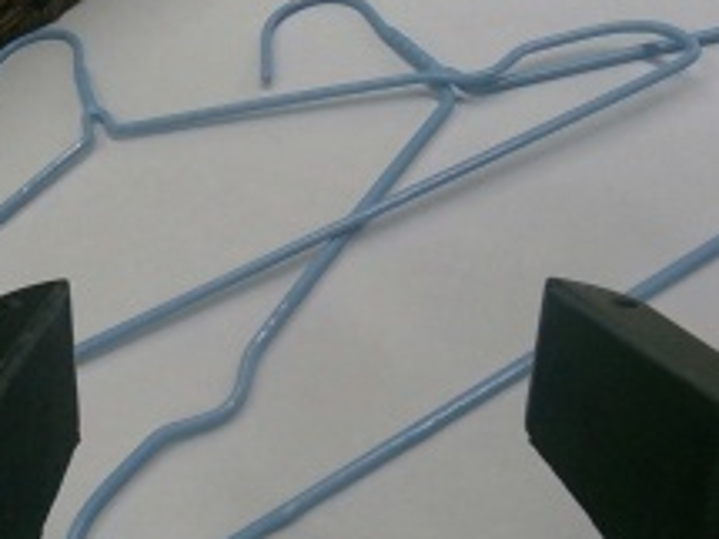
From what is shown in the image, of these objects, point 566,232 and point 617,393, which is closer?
point 617,393

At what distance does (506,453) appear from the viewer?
203 mm

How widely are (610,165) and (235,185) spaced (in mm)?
129

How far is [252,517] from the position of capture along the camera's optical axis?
19.6 cm

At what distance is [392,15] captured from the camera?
0.320 m

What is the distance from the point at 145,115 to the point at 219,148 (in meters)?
0.043

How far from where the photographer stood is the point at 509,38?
0.303m

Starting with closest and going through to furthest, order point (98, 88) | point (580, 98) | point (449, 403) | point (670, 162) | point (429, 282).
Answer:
point (449, 403) < point (429, 282) < point (670, 162) < point (580, 98) < point (98, 88)

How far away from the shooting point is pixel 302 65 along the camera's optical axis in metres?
0.308

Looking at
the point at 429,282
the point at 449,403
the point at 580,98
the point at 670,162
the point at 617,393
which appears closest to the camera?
the point at 617,393

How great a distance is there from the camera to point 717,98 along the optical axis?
27.2 centimetres

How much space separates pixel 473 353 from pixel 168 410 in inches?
3.67

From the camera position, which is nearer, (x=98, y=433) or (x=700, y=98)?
(x=98, y=433)

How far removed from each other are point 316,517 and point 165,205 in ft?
0.433

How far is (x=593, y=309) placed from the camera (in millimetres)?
95

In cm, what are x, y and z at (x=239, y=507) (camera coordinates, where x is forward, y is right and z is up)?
(19.8, -3.4, -6.6)

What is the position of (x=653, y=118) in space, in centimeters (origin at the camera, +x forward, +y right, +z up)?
(27.0, 9.8, 5.1)

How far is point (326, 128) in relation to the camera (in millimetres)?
284

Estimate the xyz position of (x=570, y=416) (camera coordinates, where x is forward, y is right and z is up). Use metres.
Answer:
(0.096, 0.026, -0.019)

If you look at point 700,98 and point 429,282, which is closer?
point 429,282

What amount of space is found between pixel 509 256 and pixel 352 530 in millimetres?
100

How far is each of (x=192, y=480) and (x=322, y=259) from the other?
8.4cm

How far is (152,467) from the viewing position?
0.207 meters
